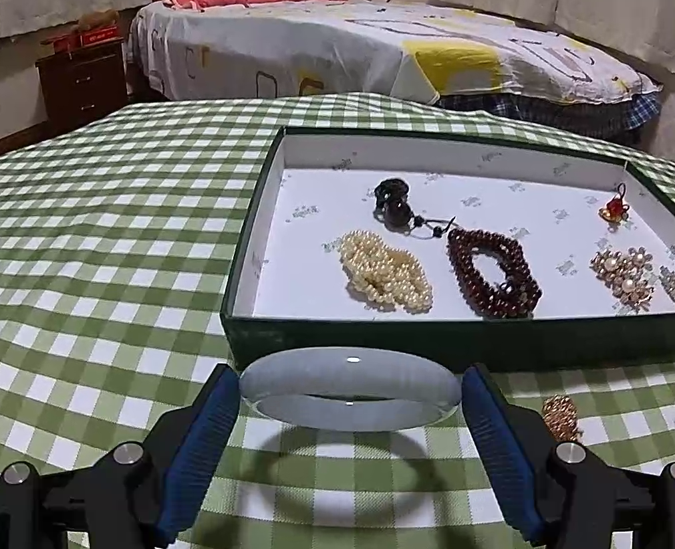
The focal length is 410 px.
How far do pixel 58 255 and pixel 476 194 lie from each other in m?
0.311

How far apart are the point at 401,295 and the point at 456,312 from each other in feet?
0.100

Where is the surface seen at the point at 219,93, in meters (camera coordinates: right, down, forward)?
(-0.339, -0.511, 1.060)

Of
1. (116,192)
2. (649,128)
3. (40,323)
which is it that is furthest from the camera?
(649,128)

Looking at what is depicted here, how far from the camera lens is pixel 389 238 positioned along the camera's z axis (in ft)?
0.839

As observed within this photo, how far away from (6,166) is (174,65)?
1224 millimetres

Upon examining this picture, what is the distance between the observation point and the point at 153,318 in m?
0.198

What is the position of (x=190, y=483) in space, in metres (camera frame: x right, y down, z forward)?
(-0.032, 0.044, 0.075)

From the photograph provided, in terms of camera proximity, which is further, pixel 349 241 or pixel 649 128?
pixel 649 128

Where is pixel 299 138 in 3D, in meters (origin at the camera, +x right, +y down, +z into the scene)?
(-0.031, -0.108, 0.316)

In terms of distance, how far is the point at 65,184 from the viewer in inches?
12.40

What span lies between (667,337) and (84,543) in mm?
286

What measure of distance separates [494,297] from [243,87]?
0.917 metres

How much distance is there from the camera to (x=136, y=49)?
1.777 meters

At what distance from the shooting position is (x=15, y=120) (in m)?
1.670

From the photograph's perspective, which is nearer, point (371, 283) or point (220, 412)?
point (220, 412)

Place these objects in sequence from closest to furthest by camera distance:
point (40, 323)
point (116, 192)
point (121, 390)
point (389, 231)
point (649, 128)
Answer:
point (121, 390) < point (40, 323) < point (389, 231) < point (116, 192) < point (649, 128)

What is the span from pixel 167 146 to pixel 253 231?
0.227 m

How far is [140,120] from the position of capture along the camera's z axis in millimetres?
432

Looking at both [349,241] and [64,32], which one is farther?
[64,32]

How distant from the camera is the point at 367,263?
0.213 m

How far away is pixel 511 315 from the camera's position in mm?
198

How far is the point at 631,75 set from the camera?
1.088m
